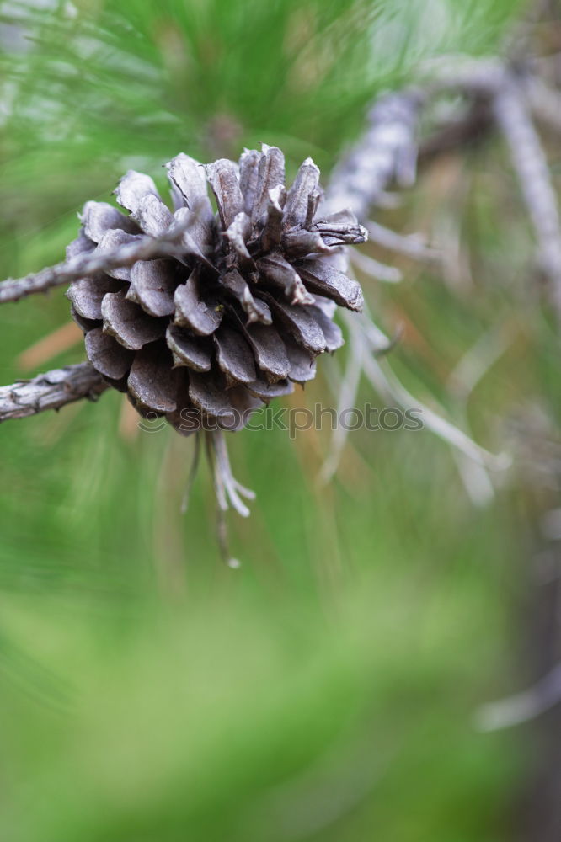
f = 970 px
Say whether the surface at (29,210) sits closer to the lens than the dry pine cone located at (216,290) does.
No.

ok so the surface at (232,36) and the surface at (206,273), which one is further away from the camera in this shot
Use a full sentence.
From the camera's viewpoint, the farther of the surface at (232,36) and the surface at (206,273) is the surface at (232,36).

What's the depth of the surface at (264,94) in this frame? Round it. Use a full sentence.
The estimated depth of the surface at (264,94) from the camera is 26 cm.

